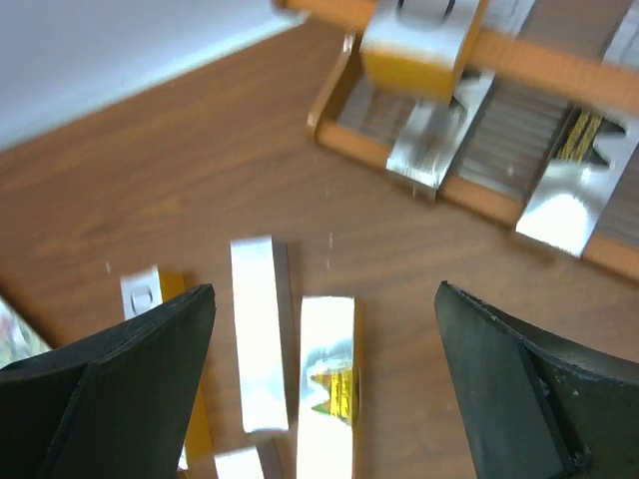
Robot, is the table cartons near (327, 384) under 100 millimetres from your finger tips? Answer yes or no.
No.
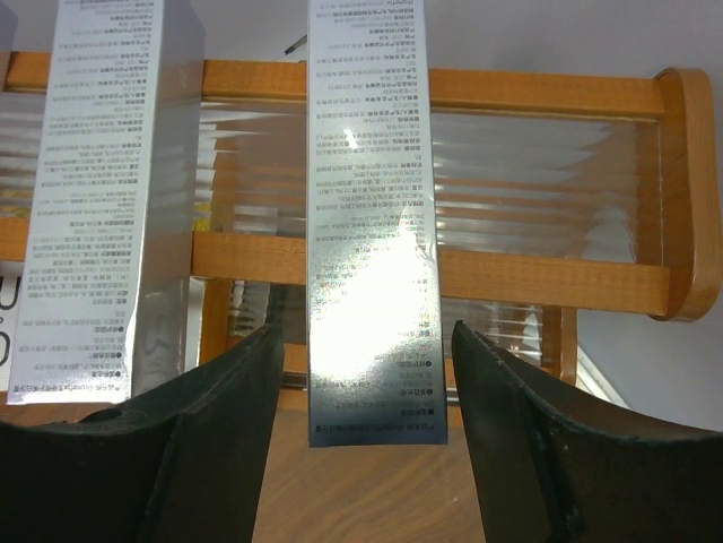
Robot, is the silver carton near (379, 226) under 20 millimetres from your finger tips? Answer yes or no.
No.
